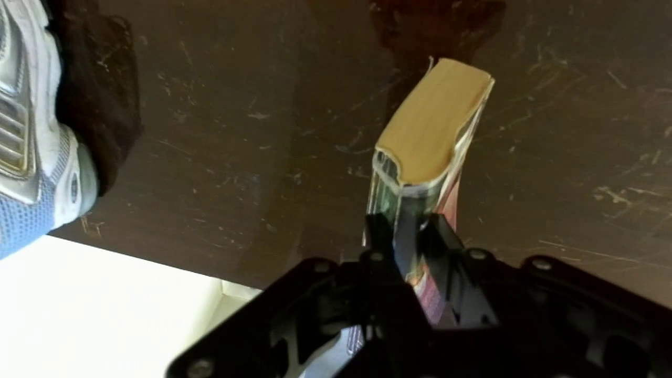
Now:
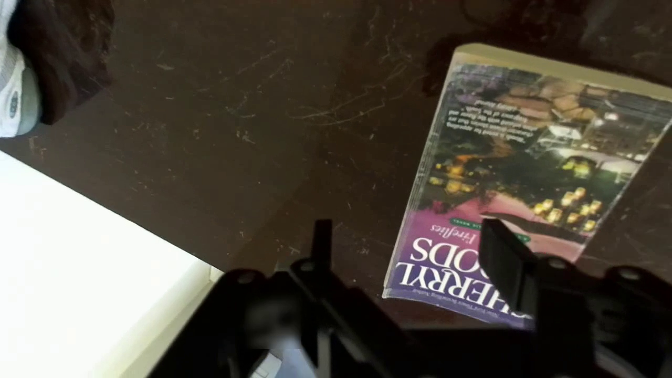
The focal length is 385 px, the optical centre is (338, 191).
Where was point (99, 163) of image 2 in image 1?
[173, 226]
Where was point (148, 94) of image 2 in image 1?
[237, 148]
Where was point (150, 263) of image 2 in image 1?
[166, 295]
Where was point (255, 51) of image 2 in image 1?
[376, 86]
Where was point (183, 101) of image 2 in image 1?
[281, 149]
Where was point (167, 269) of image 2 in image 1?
[183, 296]
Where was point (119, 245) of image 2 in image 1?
[134, 285]
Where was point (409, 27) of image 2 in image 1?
[569, 36]
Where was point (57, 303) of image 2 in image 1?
[86, 360]
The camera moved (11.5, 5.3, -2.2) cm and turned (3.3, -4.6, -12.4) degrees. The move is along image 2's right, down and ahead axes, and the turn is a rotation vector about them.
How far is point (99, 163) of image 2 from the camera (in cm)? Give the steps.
Match in image 1: (173, 226)
Lens distortion: small
Corrected for the turn = (173, 226) rotated by (-3.3, 4.6, 12.4) degrees = (202, 215)
Shift in x = 202 - 99 = 103 px
Pixels from centre = 202 - 338 = -136 px
Depth = (focal length * move right - pixels from centre * move ahead) / shift = (385 * 11.5 - (-136) * (-2.2)) / 103 = (4427.5 - 299.2) / 103 = 4128.3 / 103 = 40.1 cm
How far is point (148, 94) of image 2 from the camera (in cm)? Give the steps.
Match in image 1: (237, 148)
Lens distortion: small
Corrected for the turn = (237, 148) rotated by (-3.3, 4.6, 12.4) degrees = (279, 154)
Shift in x = 279 - 148 = 131 px
Pixels from centre = 279 - 338 = -59 px
Depth = (focal length * move right - pixels from centre * move ahead) / shift = (385 * 11.5 - (-59) * (-2.2)) / 131 = (4427.5 - 129.8) / 131 = 4297.7 / 131 = 32.8 cm
